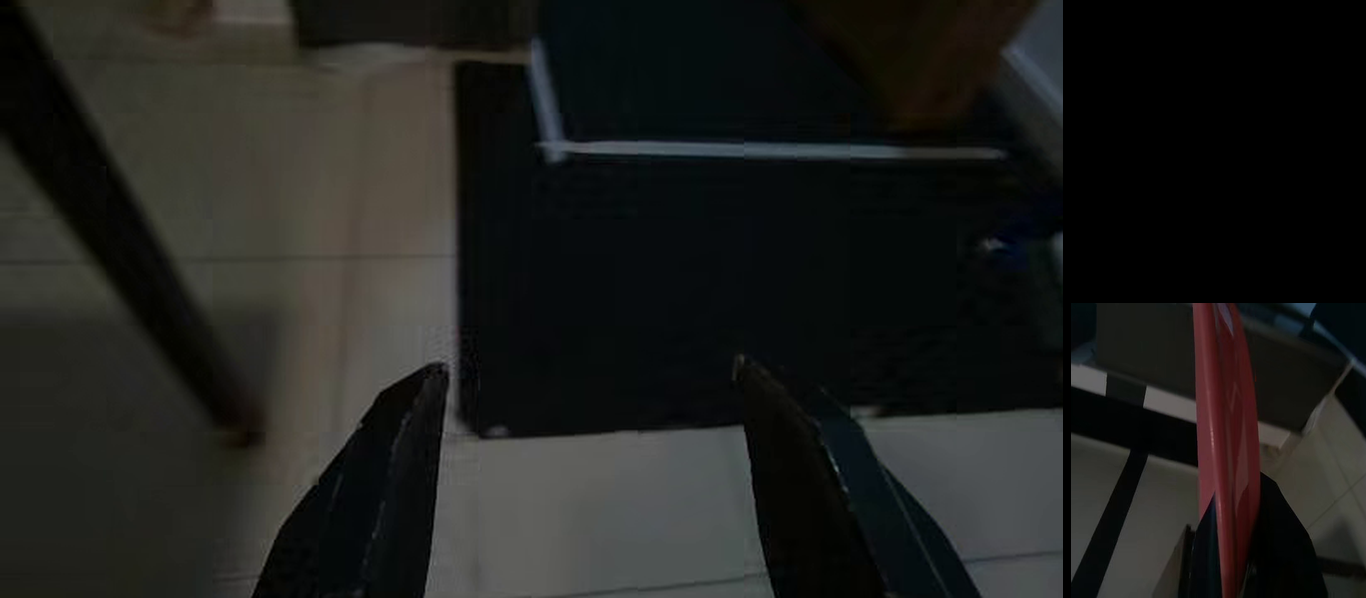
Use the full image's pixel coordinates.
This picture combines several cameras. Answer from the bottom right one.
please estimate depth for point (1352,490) 1005mm
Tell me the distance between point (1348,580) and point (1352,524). 202mm
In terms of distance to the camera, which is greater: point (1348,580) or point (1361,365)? point (1361,365)
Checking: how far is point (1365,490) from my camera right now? 944mm
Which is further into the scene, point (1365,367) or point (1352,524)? point (1365,367)
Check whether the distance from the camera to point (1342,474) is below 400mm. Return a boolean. false
